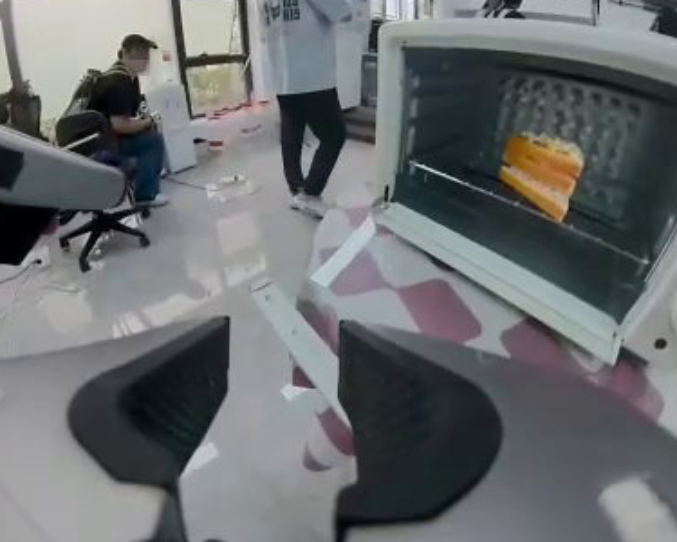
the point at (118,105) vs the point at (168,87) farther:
point at (168,87)
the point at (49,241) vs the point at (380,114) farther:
point at (49,241)
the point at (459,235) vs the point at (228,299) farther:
point at (228,299)
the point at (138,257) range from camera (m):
1.33
